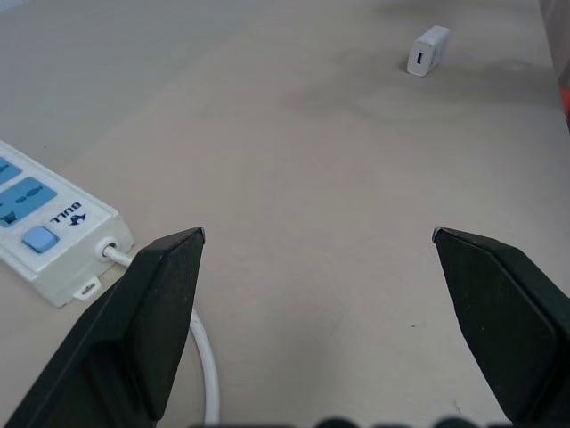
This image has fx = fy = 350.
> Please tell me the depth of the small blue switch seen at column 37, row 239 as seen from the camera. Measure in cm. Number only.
18.3
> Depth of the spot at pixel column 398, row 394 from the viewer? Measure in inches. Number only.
6.7
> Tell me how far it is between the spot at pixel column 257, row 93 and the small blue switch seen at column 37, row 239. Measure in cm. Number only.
24.0
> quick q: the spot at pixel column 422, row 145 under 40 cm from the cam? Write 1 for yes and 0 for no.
1
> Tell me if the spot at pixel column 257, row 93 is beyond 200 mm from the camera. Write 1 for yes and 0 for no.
1
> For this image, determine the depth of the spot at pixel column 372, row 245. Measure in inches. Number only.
9.0
